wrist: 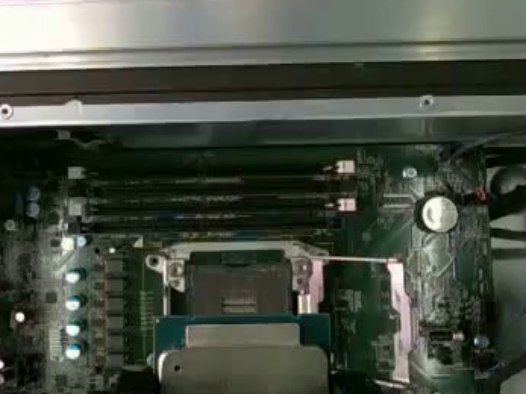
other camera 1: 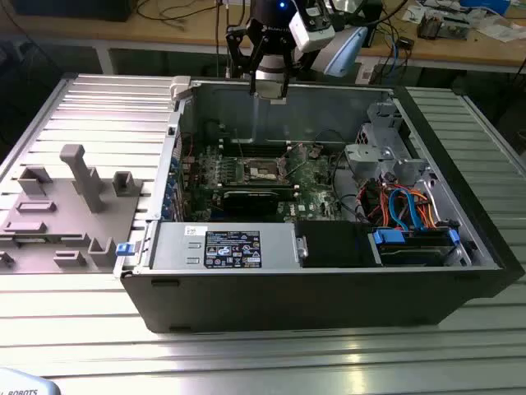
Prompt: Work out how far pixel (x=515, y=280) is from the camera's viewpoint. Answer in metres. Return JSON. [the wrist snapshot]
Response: {"result_m": 0.368}

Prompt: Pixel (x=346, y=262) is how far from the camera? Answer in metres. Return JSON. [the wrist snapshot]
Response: {"result_m": 0.346}

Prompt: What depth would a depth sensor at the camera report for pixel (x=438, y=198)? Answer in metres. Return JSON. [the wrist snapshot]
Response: {"result_m": 0.346}

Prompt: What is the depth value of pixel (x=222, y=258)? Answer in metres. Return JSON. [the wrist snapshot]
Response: {"result_m": 0.340}

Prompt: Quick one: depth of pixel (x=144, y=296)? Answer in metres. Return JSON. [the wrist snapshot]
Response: {"result_m": 0.336}

